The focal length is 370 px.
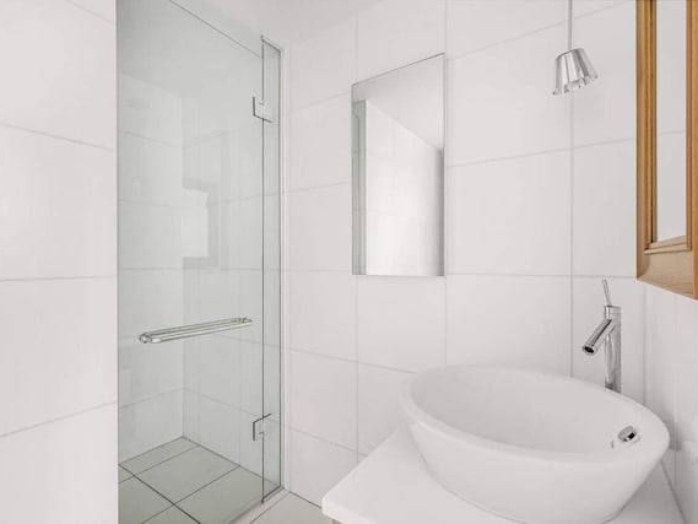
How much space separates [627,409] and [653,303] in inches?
11.9

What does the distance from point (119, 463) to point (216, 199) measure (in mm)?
933

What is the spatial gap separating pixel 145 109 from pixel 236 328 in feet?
2.77

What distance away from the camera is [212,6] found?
1.40 metres

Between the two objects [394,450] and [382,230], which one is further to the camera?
[382,230]

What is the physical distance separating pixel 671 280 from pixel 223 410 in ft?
4.78

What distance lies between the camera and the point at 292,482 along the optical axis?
169cm

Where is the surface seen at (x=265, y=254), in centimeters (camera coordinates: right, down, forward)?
(-37, -3, 163)

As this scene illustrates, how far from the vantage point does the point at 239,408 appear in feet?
4.94

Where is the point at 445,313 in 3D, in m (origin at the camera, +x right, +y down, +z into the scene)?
(0.33, 0.18, 1.25)

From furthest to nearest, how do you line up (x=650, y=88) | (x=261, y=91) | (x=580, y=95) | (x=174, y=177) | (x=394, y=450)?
(x=261, y=91) → (x=174, y=177) → (x=580, y=95) → (x=394, y=450) → (x=650, y=88)

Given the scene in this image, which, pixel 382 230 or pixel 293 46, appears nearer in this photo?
pixel 382 230

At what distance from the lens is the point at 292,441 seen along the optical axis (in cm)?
170

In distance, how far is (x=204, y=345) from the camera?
1362 mm

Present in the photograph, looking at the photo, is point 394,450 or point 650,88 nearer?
point 650,88

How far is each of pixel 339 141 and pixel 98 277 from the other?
998mm

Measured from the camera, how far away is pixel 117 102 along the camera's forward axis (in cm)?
109

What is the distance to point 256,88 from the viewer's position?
1.58 metres

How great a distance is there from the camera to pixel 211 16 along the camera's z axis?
4.59 feet

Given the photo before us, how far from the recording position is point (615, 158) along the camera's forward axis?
0.97 metres

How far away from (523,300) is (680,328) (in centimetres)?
48

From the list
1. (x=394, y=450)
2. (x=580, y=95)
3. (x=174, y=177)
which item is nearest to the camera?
(x=394, y=450)

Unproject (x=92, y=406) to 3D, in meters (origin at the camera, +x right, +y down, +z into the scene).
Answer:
(-0.68, 0.38, 0.96)
